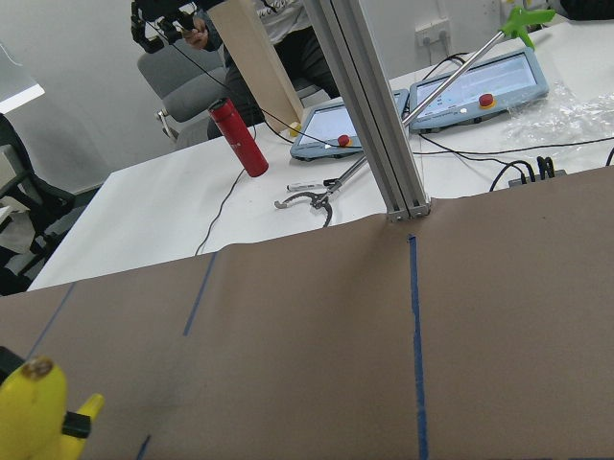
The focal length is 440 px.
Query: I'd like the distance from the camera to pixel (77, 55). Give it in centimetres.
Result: That's 263.5 centimetres.
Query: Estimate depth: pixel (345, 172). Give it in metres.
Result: It's roughly 1.024 metres from the lens.
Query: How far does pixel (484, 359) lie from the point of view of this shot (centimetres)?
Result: It's roughly 51.8 centimetres from the lens.
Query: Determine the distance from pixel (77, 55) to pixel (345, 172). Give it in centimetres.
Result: approx 235.7 centimetres
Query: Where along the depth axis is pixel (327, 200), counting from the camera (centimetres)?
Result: Depth: 101.4 centimetres.
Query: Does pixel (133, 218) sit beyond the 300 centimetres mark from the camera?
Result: No.
